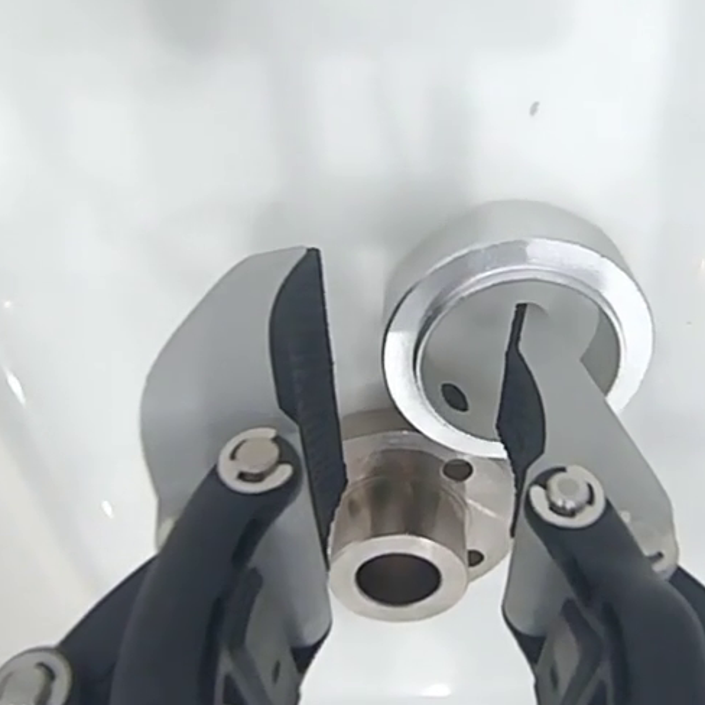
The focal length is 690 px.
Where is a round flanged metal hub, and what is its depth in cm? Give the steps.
Location: (509, 254)
Endpoints: (384, 376), (631, 274)
Span in pixels = sqrt((631 - 384)^2 + (376 - 274)^2) = 267 px
True span: about 4.8 cm
Depth = focal length * true span / span in pixels = 690 * 4.8 / 267 = 12.4 cm
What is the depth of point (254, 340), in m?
0.102
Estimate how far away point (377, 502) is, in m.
0.143
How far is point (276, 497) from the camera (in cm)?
8.4
